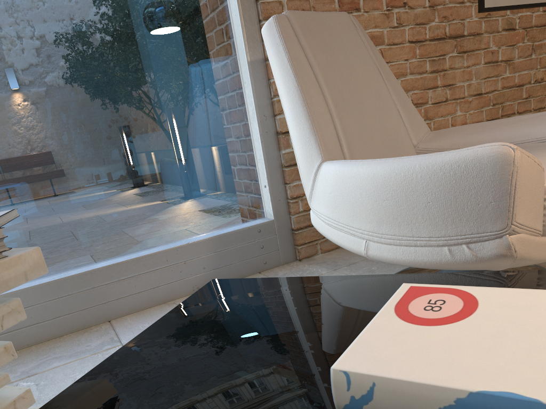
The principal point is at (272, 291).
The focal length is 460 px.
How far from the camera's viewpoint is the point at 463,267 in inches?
42.3

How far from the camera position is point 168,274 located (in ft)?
6.50

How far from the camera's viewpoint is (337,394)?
1.65 ft

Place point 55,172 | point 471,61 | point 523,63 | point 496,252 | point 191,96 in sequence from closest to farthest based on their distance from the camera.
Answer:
point 496,252 < point 55,172 < point 191,96 < point 471,61 < point 523,63

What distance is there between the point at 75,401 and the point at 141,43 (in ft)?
5.27

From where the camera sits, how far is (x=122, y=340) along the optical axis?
1698mm

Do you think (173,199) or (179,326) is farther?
(173,199)

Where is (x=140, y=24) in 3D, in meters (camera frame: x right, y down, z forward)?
(-0.50, -1.01, 1.77)

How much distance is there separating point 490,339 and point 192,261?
1637 mm

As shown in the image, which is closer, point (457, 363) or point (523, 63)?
point (457, 363)

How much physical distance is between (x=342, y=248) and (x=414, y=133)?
69cm

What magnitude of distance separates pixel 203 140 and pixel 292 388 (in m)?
1.63

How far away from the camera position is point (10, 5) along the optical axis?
1571 mm

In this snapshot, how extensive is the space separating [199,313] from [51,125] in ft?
4.14

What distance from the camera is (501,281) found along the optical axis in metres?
0.77

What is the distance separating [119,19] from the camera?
1731 millimetres

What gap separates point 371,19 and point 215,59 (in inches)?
29.9

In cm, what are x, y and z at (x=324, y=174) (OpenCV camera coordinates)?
(16, -36, 143)

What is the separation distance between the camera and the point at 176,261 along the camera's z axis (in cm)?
198

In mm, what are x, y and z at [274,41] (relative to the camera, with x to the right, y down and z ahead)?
(4, -831, 1545)

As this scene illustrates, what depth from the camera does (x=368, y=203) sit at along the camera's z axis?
1.22m

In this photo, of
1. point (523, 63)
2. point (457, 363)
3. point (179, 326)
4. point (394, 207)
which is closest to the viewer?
point (457, 363)

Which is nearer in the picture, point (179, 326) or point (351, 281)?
point (179, 326)
